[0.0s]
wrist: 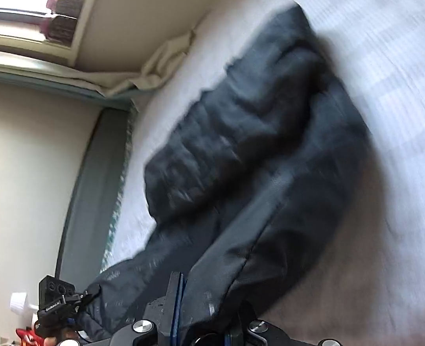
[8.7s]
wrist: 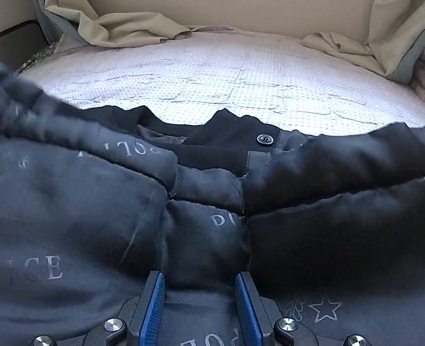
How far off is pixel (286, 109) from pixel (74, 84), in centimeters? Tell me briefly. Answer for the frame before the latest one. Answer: Pixel (74, 84) and pixel (286, 109) are 122.0 centimeters apart.
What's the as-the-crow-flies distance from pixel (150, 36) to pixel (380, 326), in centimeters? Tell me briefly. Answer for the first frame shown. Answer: distance from pixel (150, 36) to pixel (380, 326) is roughly 128.0 centimeters
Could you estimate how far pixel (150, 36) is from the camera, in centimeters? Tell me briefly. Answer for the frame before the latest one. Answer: From where the picture was taken, pixel (150, 36) is about 103.3 centimeters away.
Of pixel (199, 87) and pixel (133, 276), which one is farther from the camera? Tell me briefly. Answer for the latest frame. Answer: Between pixel (133, 276) and pixel (199, 87), the object deeper in the scene is pixel (199, 87).
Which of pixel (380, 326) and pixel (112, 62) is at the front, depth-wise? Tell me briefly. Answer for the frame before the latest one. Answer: Weighing pixel (380, 326) against pixel (112, 62) for camera distance, the nearer is pixel (380, 326).
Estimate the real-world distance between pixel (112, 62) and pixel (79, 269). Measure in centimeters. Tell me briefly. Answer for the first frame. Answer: In the real scene, pixel (112, 62) and pixel (79, 269) are separated by 107.3 centimeters, point to point.
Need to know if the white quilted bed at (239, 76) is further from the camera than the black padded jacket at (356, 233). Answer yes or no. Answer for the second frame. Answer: yes
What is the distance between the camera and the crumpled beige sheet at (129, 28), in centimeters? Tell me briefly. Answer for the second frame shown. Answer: The camera sees the crumpled beige sheet at (129, 28) at a depth of 65.4 centimeters.
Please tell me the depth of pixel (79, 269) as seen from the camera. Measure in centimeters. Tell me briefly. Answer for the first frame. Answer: Looking through the camera, pixel (79, 269) is about 94.3 centimeters away.
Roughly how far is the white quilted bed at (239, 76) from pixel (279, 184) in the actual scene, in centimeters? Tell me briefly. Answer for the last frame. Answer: The distance of the white quilted bed at (239, 76) from pixel (279, 184) is about 37.2 centimeters.
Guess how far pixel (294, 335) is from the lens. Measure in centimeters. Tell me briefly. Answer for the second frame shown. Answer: Relative to the camera, pixel (294, 335) sits at a depth of 6.4 centimeters.
